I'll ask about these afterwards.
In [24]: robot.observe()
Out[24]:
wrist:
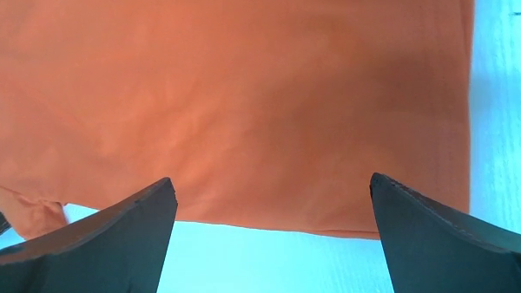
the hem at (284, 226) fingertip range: 88 mm
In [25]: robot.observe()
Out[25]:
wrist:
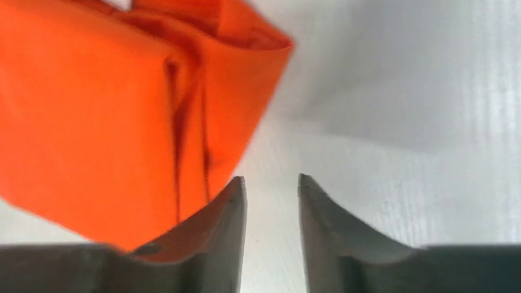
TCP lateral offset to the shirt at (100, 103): Left by 86 mm
